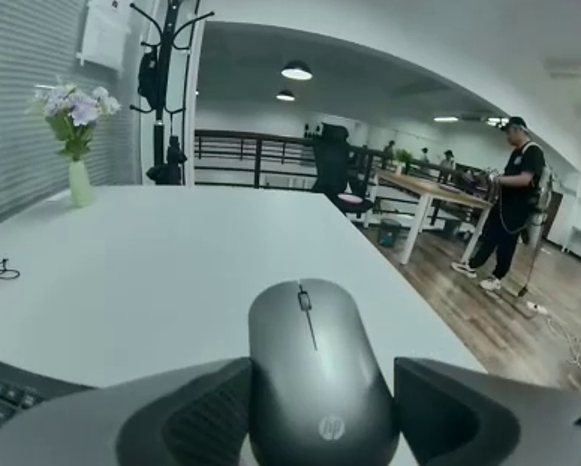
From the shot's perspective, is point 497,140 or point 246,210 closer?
point 246,210

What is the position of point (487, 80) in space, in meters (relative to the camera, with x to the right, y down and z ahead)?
(2.604, -2.203, 2.106)

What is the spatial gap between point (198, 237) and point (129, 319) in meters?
0.224

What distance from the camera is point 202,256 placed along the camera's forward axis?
36.8cm

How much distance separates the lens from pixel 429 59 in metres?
2.030

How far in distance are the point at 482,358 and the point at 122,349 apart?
1620 millimetres

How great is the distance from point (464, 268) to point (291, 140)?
7.590ft

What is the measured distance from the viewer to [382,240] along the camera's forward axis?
7.438ft

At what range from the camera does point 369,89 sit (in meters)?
5.326

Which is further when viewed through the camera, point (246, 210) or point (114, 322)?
point (246, 210)

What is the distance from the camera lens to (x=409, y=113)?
541.8 centimetres

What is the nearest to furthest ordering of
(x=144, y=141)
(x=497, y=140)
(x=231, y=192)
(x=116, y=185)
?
1. (x=231, y=192)
2. (x=116, y=185)
3. (x=144, y=141)
4. (x=497, y=140)

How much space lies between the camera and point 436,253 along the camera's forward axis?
2.244 metres

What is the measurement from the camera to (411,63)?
207.9 centimetres

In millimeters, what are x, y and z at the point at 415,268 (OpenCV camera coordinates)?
(1150, 324, 1864)

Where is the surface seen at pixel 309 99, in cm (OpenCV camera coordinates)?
(42.3, -353.8, 554.7)

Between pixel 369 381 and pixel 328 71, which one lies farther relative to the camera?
pixel 328 71

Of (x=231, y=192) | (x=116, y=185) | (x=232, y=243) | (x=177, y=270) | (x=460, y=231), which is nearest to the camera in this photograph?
(x=177, y=270)

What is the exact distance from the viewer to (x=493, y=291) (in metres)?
1.583

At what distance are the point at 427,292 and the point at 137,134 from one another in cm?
226.9

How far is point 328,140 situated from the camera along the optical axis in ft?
7.090

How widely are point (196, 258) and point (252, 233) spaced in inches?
5.37

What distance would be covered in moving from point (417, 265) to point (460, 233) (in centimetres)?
176.1
